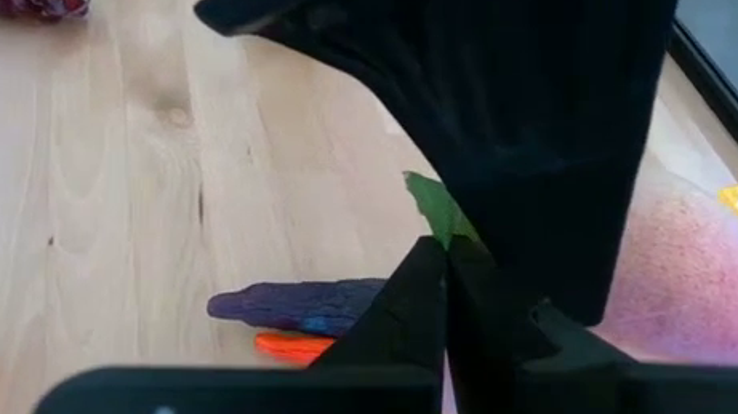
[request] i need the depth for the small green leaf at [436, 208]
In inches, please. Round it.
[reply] about 4in
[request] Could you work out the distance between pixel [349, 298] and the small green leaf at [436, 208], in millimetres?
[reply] about 200mm
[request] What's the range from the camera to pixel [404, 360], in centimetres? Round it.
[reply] about 6cm
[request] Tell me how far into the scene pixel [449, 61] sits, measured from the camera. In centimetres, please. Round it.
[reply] about 8cm
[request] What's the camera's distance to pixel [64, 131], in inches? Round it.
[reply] about 14in
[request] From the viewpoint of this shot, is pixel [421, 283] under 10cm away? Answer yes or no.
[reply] yes
